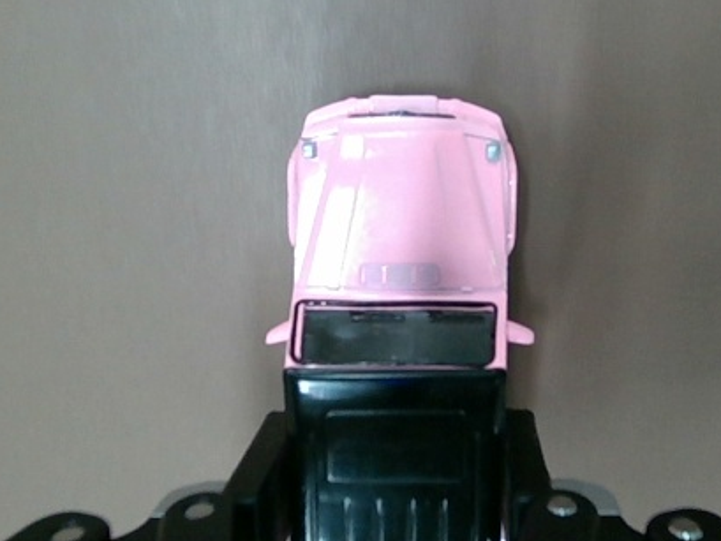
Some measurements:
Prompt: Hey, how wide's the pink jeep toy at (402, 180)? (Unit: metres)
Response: 0.049 m

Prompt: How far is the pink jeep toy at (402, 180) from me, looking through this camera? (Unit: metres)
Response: 0.144 m

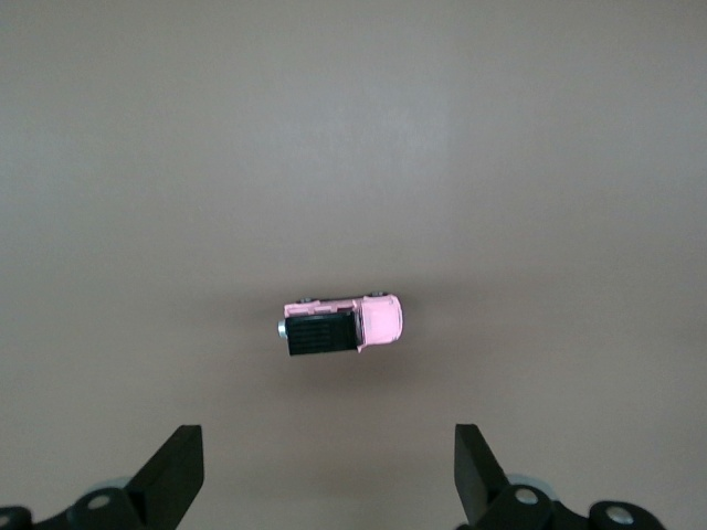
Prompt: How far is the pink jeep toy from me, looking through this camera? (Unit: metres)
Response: 0.437 m

